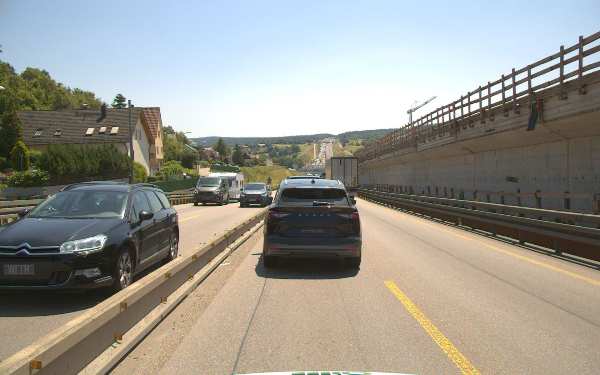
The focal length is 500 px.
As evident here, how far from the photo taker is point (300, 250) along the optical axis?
8.35m

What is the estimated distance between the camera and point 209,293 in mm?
7113

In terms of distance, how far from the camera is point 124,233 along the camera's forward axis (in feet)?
24.3

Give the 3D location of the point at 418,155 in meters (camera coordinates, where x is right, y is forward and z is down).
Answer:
(8.96, 39.83, -2.20)

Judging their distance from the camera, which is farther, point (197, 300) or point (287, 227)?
point (287, 227)

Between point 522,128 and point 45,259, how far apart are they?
60.5 ft

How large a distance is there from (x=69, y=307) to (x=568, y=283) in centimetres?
738

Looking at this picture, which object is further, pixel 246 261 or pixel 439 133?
pixel 439 133

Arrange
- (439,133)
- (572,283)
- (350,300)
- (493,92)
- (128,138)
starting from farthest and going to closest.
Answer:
(128,138) > (439,133) > (493,92) > (572,283) > (350,300)

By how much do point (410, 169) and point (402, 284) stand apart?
39268 mm

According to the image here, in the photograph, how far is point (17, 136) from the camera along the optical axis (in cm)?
5228

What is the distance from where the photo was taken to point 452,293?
23.8ft

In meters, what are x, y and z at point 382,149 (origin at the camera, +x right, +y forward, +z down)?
(8.57, 56.04, -3.67)

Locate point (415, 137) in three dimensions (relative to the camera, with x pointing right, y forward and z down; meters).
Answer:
(8.50, 38.69, -3.39)

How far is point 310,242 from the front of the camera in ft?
27.3

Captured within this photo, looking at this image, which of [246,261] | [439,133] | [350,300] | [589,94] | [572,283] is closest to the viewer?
[350,300]

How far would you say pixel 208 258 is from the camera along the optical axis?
28.9 feet

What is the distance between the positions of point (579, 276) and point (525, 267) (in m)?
0.99

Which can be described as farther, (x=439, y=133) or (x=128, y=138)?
(x=128, y=138)

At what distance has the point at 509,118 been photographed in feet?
70.4

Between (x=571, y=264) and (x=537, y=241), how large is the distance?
4799 mm

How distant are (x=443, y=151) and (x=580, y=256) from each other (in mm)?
22252

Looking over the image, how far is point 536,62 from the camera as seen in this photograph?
18.6 m
